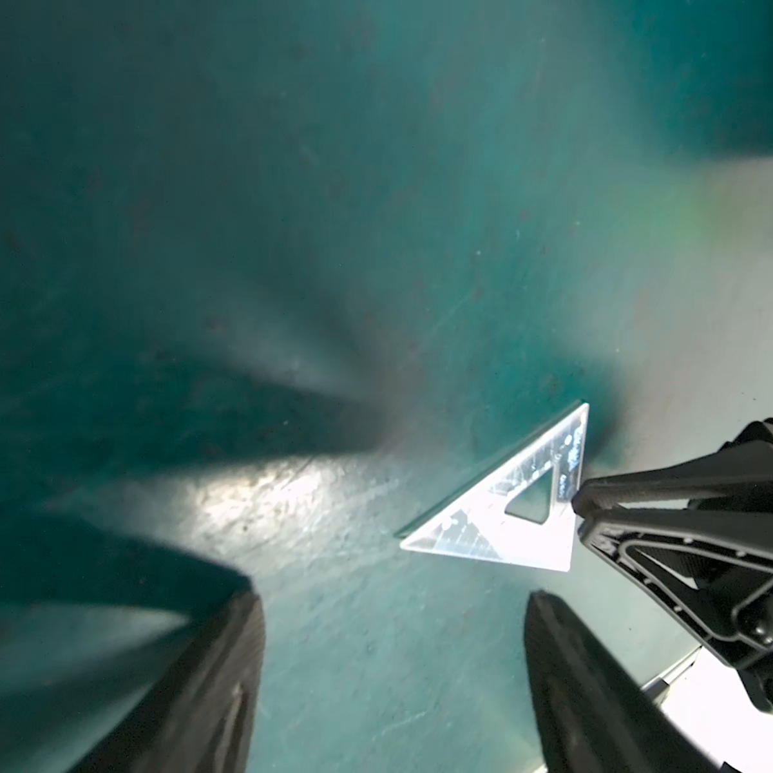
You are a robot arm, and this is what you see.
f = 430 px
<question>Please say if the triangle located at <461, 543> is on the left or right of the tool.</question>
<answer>right</answer>
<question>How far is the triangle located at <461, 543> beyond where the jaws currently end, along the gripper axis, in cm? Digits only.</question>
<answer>3.9</answer>
